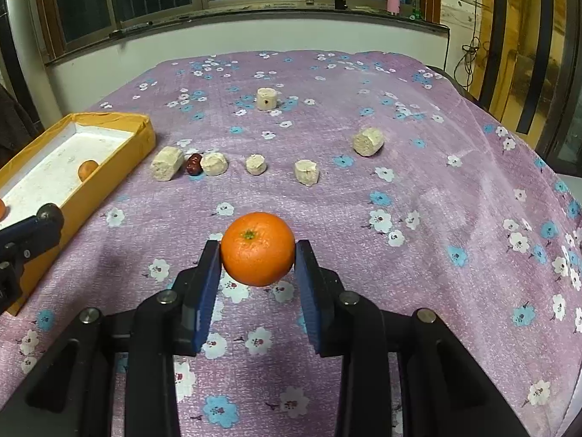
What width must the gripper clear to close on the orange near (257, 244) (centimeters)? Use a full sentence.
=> The estimated width of the orange near (257, 244) is 3.0 centimeters.
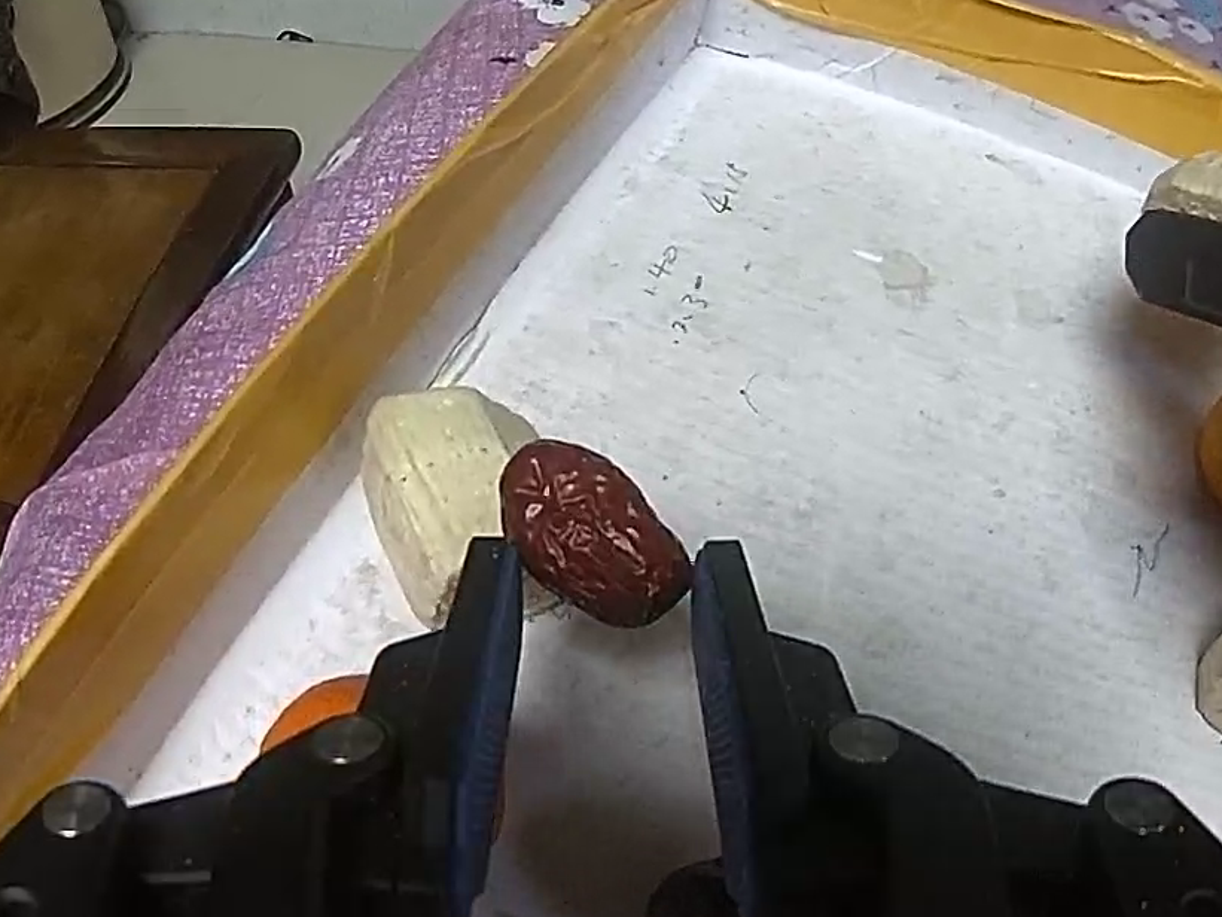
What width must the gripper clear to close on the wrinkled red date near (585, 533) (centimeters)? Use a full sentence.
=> The estimated width of the wrinkled red date near (585, 533) is 1.8 centimeters.
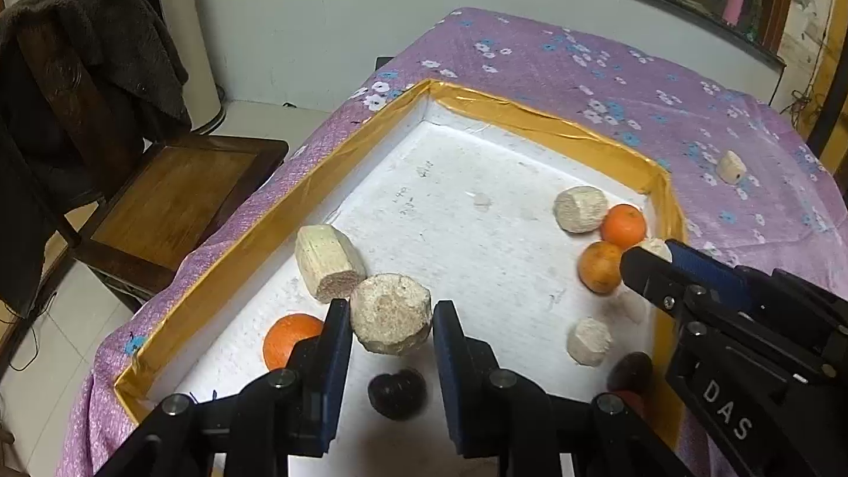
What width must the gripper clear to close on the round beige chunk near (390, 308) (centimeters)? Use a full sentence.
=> The estimated width of the round beige chunk near (390, 308) is 2.6 centimeters.
